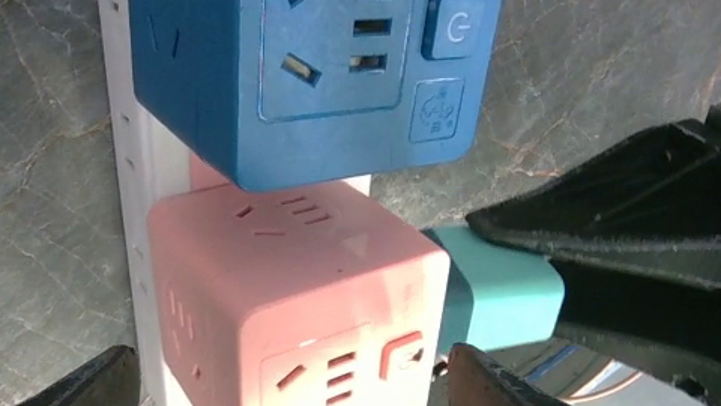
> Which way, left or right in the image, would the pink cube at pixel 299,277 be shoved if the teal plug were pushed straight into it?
Left.
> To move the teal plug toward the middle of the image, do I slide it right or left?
Left.
